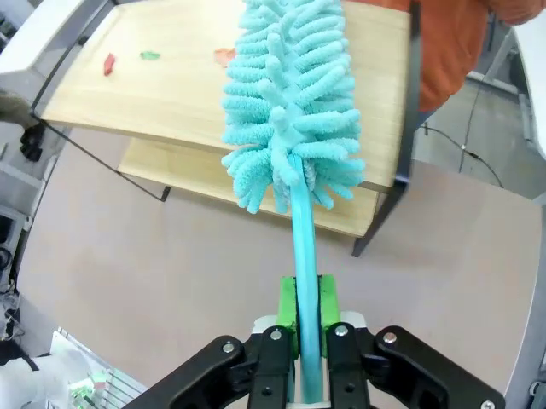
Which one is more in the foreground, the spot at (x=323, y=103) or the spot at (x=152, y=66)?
The spot at (x=323, y=103)
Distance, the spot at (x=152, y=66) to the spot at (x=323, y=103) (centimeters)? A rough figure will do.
Around 21 centimeters
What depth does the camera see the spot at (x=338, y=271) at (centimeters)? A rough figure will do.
Around 50 centimeters
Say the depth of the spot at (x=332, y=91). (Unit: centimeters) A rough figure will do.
Around 14 centimeters
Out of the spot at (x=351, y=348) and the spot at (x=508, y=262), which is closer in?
The spot at (x=351, y=348)
